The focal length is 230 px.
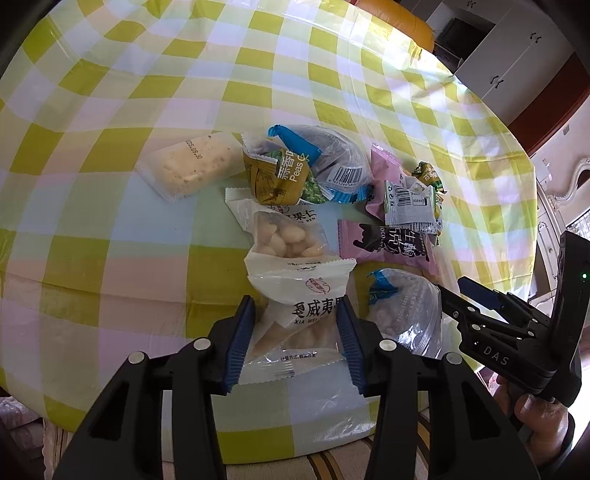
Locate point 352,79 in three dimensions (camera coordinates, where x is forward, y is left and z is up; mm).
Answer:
(312, -99, 291)

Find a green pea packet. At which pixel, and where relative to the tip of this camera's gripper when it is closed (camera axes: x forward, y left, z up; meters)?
[280, 177], offset (0.004, 0.009, 0.076)

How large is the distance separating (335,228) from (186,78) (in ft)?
0.818

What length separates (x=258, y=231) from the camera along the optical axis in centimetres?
12.7

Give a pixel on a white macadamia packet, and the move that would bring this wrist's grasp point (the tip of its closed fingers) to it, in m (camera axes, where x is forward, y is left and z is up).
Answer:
(298, 295), offset (-0.029, -0.002, 0.012)

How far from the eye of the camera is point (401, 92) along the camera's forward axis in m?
0.343

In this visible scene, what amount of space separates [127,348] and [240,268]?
0.281 ft

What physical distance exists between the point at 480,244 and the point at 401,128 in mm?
232

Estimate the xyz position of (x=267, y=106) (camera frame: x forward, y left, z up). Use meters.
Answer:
(0.217, 0.031, 0.155)

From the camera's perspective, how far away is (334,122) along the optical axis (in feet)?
0.808

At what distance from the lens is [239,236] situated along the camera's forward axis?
14.3 centimetres

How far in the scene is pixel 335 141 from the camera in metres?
0.139

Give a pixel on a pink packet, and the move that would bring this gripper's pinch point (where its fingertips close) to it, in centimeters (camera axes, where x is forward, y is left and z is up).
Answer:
[387,243], offset (2.0, -6.5, 3.6)

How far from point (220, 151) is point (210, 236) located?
0.061 meters

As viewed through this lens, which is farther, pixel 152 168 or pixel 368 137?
pixel 368 137

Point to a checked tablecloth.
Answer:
(110, 206)

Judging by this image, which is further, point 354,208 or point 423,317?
point 354,208

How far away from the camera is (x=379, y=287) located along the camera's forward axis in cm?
13.8

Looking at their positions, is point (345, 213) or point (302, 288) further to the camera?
point (345, 213)

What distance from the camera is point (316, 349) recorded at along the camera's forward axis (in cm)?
11.9

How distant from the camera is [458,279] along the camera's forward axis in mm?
201
